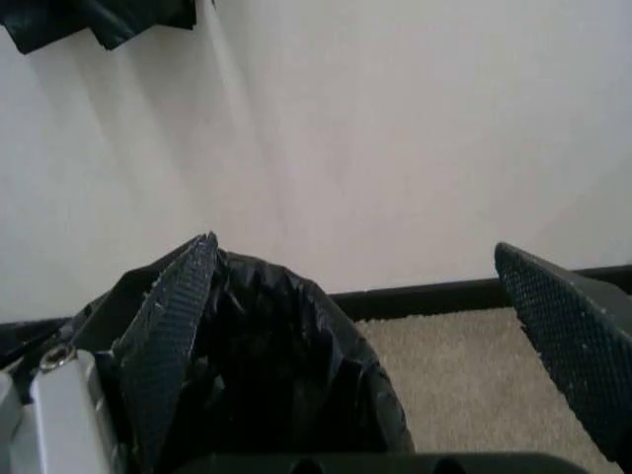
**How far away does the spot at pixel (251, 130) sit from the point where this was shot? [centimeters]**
42.4 centimeters.

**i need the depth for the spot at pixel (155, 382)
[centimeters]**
7.7 centimeters.

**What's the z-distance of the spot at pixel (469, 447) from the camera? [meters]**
0.434 meters.

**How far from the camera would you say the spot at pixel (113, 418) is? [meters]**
0.066 meters.

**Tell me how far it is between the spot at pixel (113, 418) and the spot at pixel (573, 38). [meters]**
0.524 meters.

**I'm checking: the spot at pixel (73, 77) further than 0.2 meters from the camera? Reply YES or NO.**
YES.

